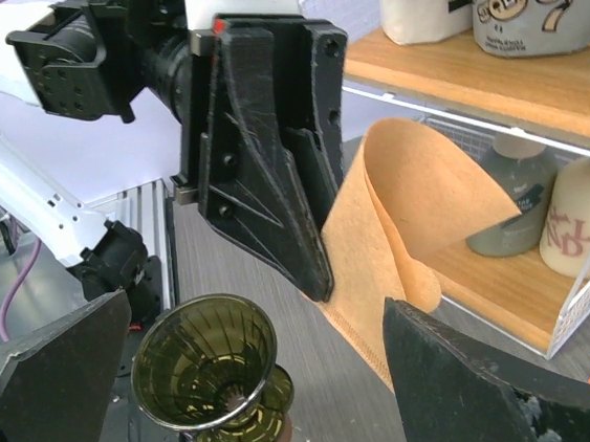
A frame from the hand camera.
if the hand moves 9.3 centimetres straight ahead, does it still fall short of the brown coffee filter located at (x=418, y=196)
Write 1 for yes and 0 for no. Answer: 0
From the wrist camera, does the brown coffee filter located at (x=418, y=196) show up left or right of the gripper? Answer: Right
